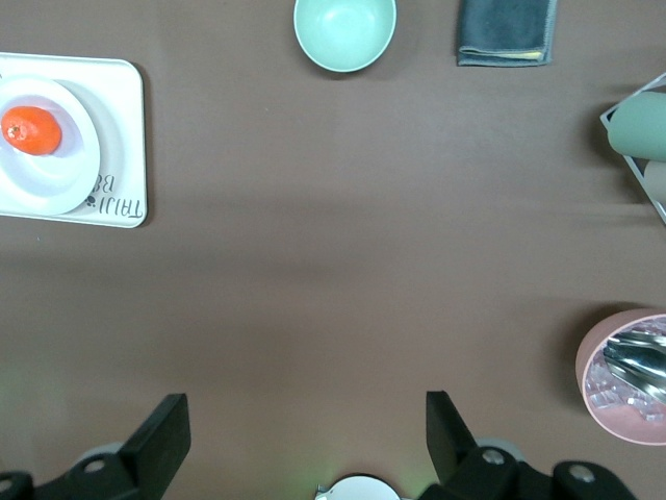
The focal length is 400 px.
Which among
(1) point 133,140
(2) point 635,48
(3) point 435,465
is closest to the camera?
(3) point 435,465

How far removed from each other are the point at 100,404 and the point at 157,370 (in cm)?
15.8

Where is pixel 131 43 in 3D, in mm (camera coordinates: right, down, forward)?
(-319, -326, 624)

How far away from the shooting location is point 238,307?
70.3cm

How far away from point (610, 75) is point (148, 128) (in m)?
0.691

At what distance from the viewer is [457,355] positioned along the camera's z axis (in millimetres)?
670

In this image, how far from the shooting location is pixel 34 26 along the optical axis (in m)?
0.637

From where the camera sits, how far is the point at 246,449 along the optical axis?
77.1 centimetres

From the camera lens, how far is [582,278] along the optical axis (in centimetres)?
61.4

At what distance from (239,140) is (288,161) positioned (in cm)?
8.6

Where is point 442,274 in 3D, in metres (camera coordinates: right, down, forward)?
(0.171, 0.036, 0.642)

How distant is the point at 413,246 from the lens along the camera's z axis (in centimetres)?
63.8

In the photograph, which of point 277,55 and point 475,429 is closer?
point 277,55

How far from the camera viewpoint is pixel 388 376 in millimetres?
696

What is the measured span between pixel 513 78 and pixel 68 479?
0.639m

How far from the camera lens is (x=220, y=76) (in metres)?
0.618

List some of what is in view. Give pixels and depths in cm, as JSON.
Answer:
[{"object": "plate", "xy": [68, 171], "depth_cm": 68.3}]

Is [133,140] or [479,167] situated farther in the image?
[133,140]
